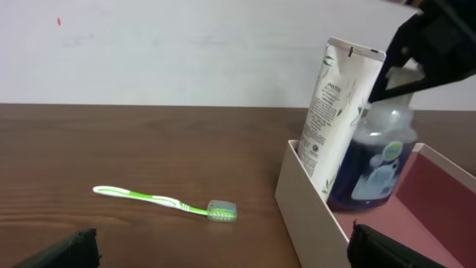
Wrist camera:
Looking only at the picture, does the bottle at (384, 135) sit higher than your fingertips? yes
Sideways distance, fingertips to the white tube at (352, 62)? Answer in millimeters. 121 to the right
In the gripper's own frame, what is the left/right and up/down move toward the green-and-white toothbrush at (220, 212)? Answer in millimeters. 4 to the right, 139 down
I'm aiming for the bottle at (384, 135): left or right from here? right
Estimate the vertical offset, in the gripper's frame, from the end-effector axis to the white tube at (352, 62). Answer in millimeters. 37 up
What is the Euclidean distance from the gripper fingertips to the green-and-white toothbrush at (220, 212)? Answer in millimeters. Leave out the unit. 228
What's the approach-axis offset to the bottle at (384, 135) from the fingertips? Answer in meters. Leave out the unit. 0.183
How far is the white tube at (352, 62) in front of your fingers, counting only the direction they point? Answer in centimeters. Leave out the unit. 17.5
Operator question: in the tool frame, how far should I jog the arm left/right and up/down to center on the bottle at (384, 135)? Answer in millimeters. 176 to the right, 38 down
